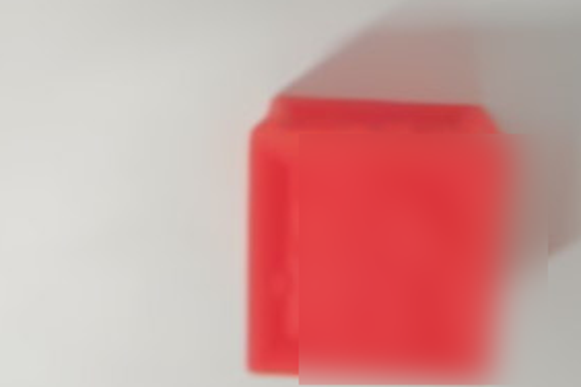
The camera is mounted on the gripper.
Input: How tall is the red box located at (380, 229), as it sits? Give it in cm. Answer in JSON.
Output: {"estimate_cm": 5.2}
